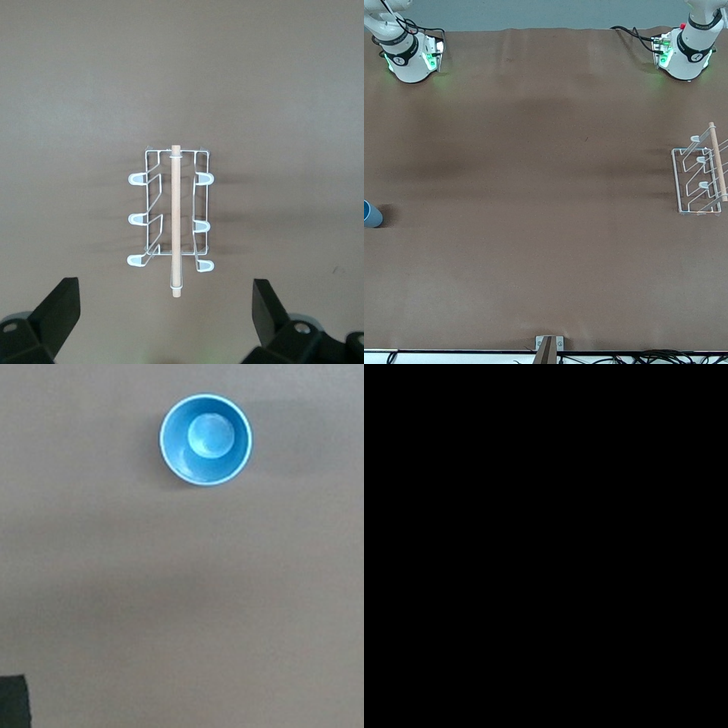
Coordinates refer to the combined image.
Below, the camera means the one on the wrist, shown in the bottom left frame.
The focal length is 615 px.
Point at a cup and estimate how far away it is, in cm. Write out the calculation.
Pixel: (205, 442)
Edge pixels: (160, 440), (250, 440)
Apparent size = 250 - 160 = 90 px
Physical size: about 8.7 cm
Distance from the camera = focal length * physical size / apparent size = 615 * 8.7 / 90 = 59.5 cm
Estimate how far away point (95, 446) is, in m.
0.63
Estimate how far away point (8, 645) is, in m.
0.65
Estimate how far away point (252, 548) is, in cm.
63.8
